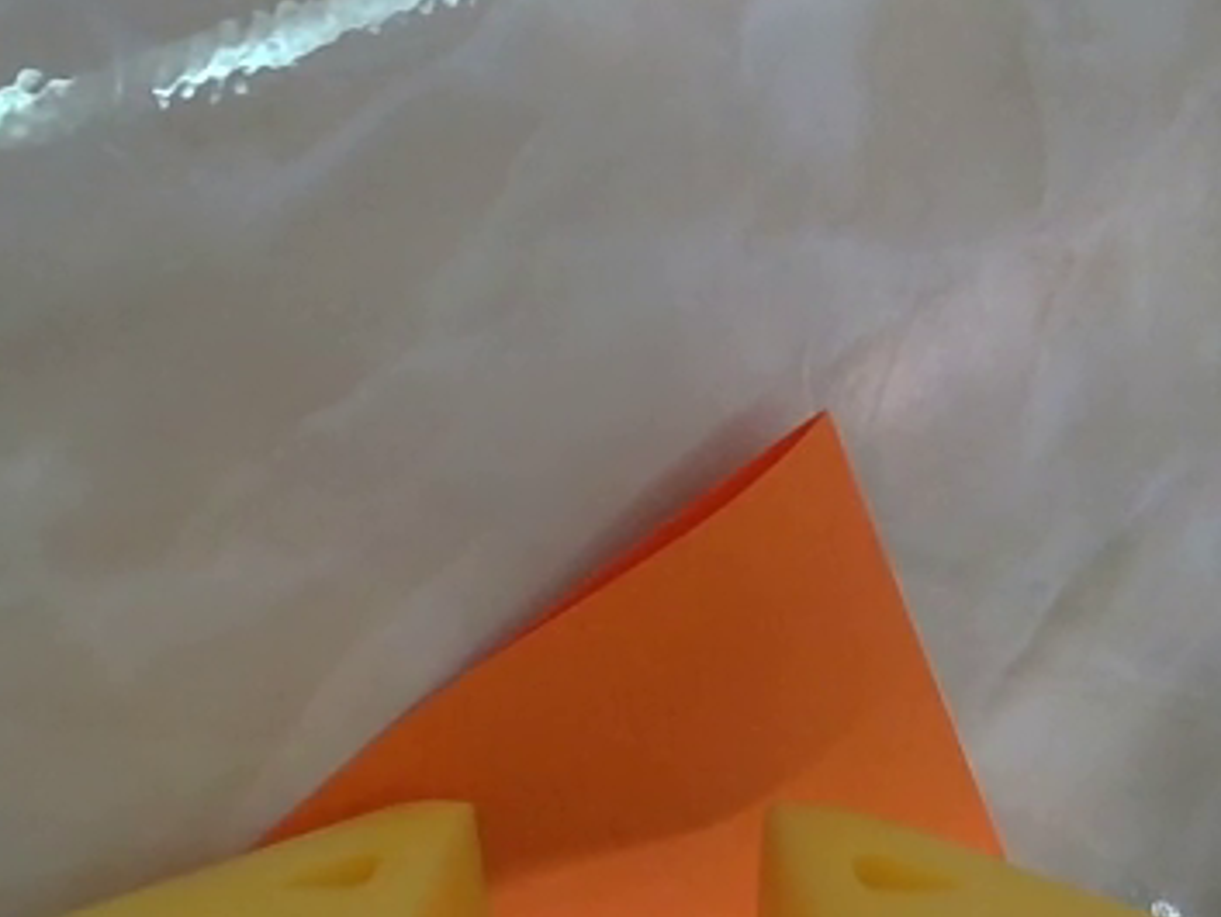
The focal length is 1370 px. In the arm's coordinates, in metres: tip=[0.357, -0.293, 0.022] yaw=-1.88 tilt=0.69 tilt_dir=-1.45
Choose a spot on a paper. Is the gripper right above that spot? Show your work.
Paper: pixel (714, 634)
Going straight down, the gripper lands at: (571, 833)
Gap right in the image ≈ 0.012 m
Gap up in the image ≈ 0.012 m
Image right, in the arm's axes = (cos(yaw), sin(yaw)) = (cos(-1.88), sin(-1.88)) = (-0.304, -0.953)
Image up, in the arm's axes = (-sin(yaw), cos(yaw)) = (0.953, -0.304)
Move = gap right * image right + gap up * image up = 0.012 * (-0.304, -0.953) + 0.012 * (0.953, -0.304) = (0.008, -0.015) m
New position = tip + move = (0.357, -0.293) + (0.008, -0.015) = (0.365, -0.308) m
Length of the move = sqrt(0.008^2 + (-0.015)^2) = 0.017 m
Lined up (within 0.02 m)? 0.017 < 0.02, so yes
